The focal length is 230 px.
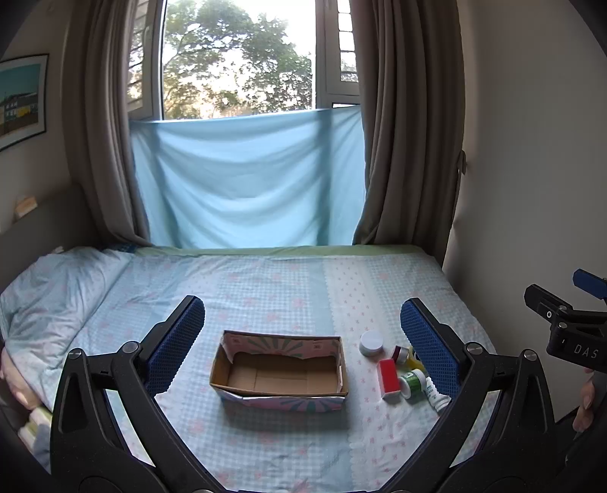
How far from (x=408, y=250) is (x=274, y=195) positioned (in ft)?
2.33

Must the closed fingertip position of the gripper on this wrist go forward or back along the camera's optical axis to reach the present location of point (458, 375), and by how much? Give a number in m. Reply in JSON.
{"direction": "back", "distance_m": 0.073}

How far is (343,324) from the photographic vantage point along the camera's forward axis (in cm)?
69.2

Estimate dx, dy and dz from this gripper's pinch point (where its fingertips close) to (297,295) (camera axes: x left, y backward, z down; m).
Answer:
(0.024, -0.678, 0.187)

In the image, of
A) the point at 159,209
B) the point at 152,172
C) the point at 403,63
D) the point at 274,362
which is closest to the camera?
the point at 274,362

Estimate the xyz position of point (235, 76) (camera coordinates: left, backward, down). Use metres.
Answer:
(0.340, -0.937, -0.779)

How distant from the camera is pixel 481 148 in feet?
2.40

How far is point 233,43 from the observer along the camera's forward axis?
33.51 inches

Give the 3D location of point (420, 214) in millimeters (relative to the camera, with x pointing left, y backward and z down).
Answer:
(-569, -1048, -89)

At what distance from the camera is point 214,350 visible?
1.957 feet

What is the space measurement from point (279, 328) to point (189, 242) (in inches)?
35.61

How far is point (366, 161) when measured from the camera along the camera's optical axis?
964 mm

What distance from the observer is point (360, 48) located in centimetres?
72.5

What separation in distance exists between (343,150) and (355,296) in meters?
0.69

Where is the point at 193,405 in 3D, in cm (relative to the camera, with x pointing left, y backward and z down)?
(28.4, -42.8, 44.5)

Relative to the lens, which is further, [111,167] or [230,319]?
[111,167]

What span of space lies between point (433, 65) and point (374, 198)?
2.234 ft

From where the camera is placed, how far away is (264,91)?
3.227 feet

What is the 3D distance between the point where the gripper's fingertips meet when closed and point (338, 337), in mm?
486

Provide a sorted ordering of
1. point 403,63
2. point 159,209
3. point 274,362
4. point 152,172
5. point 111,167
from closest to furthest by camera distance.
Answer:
point 274,362
point 403,63
point 111,167
point 152,172
point 159,209

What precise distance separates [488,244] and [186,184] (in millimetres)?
1474

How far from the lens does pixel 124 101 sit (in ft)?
2.58

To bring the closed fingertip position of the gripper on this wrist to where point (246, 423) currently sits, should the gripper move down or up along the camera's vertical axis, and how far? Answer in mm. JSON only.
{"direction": "down", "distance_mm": 419}

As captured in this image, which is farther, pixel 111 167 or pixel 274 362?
pixel 111 167

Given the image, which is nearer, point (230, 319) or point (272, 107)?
point (230, 319)

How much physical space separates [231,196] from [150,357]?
3.836ft

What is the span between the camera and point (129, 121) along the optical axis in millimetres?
917
